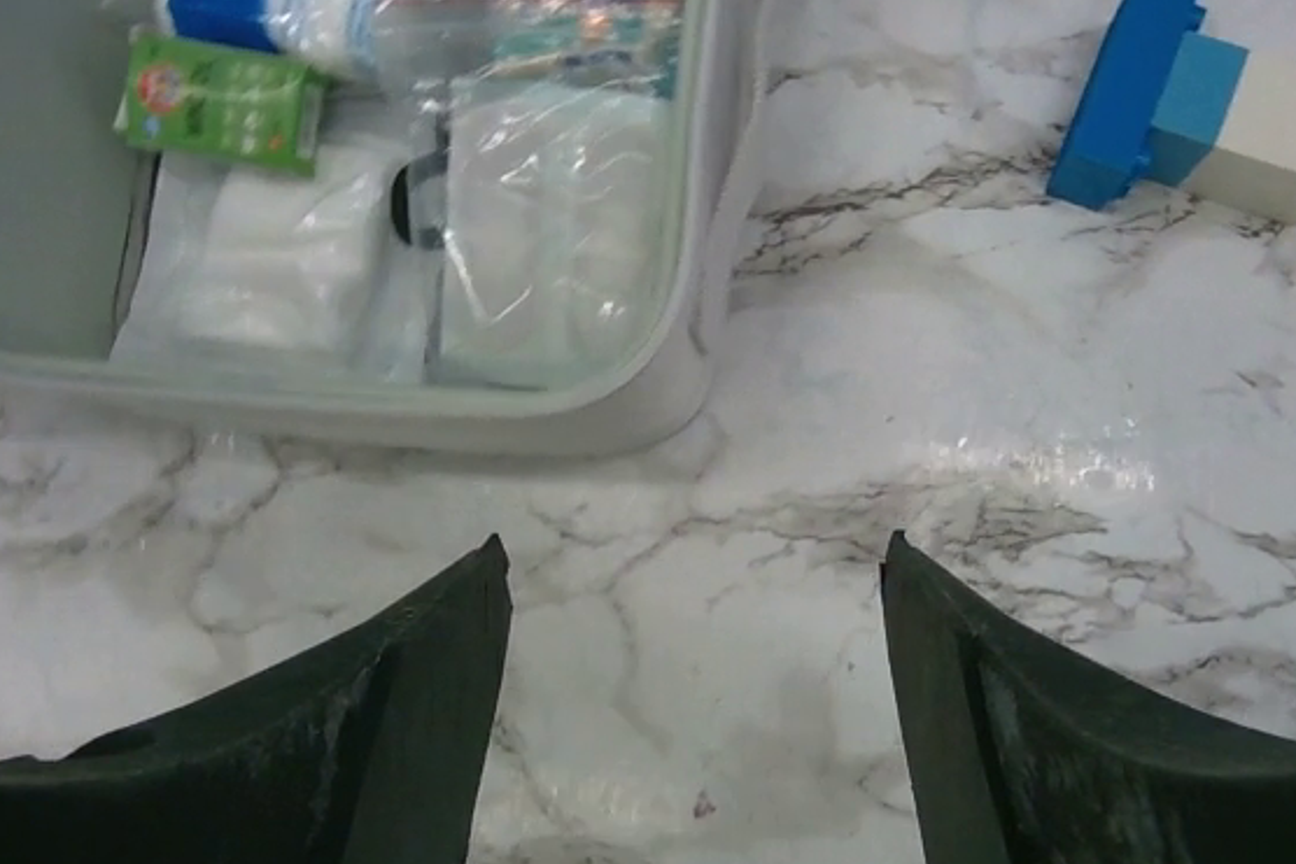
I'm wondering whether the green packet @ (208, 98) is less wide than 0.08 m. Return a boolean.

True

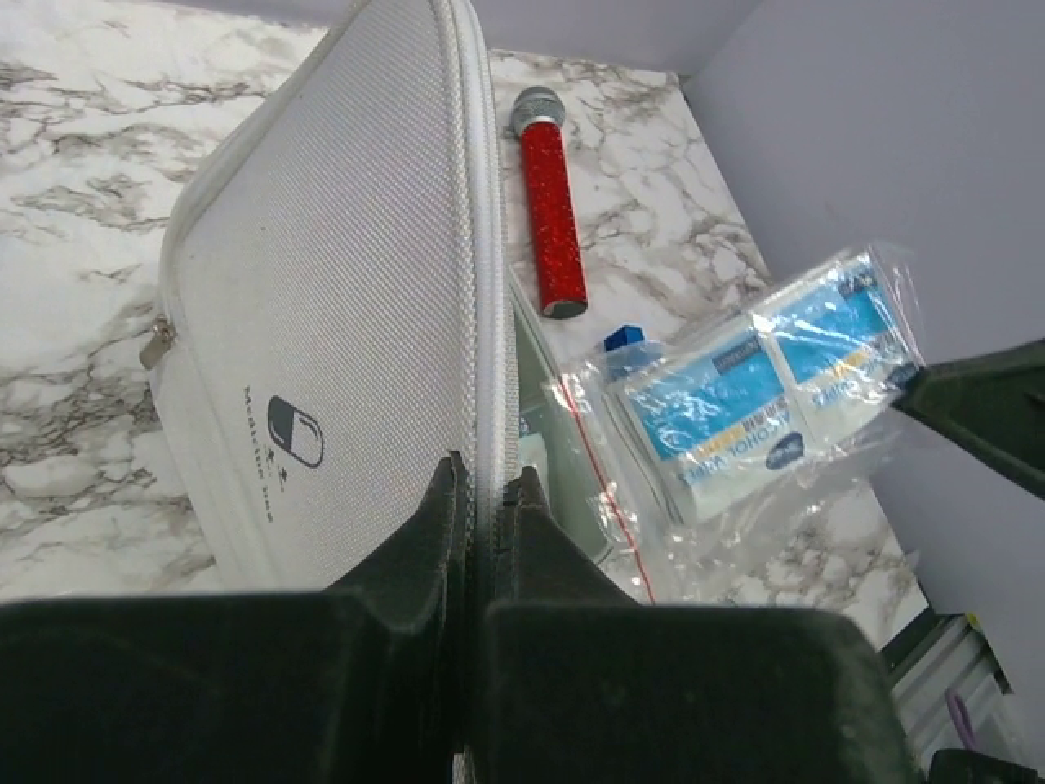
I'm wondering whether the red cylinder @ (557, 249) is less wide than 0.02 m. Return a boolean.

False

